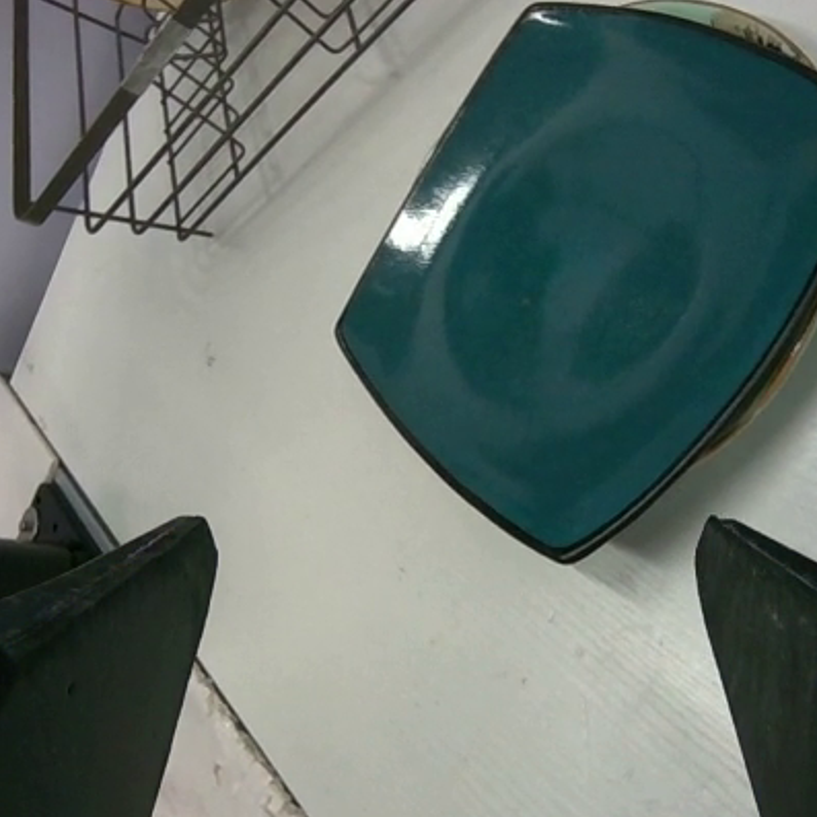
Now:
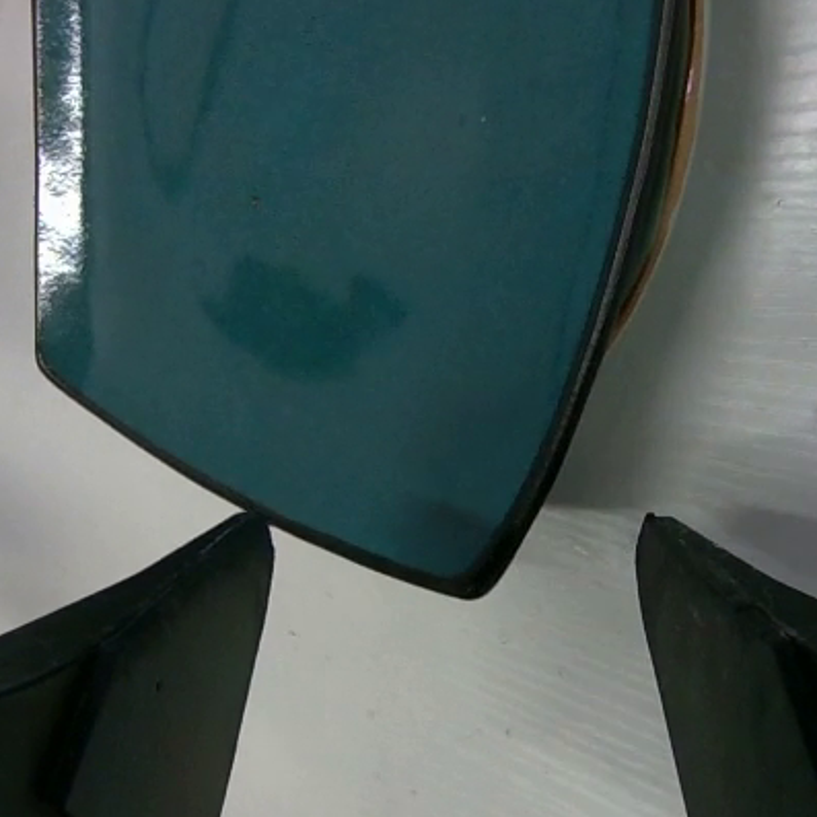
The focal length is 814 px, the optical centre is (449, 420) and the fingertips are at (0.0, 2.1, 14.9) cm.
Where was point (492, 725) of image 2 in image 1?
[516, 673]
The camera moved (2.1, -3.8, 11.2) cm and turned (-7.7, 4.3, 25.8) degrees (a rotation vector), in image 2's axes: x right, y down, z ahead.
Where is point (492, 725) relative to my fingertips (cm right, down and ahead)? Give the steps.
Match in image 1: (516, 673)
Lens distortion: small
With the camera's turn undone = (516, 673) rotated by (7.7, -4.3, -25.8) degrees = (532, 521)
Shift in y = 521 − 725 = -204 px
Pixels from centre = 521 − 420 = 101 px
Depth = (focal length × move down − pixels from centre × move ahead) / shift = (814 × (-3.8) − 101 × 11.2) / (-204) = (-3093.2 − 1131.2) / (-204) = -4224.4 / (-204) = 20.7 cm
Right of the camera = (x − centre x) × depth / focal length = (492 − 449) × 20.7 / 814 = 1.1 cm
Down from the camera = (y − centre y) × depth / focal length = (725 − 420) × 20.7 / 814 = 7.8 cm
Offset = (right, down, depth) − fingertips = (1.1, 7.8, 20.7) − (0.0, 2.1, 14.9) = (1.1, 5.7, 5.8) cm
Would closing now pinch that exact spot? no
